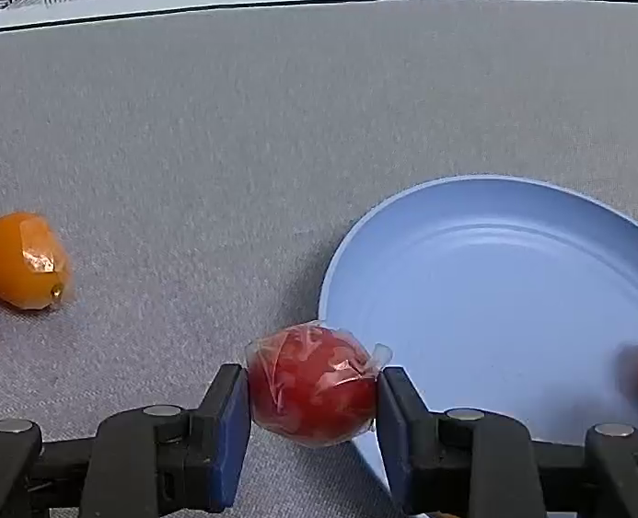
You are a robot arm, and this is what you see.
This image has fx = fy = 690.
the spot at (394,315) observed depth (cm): 29
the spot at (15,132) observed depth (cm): 33
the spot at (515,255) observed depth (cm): 32
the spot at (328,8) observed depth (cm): 47
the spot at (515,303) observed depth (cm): 30
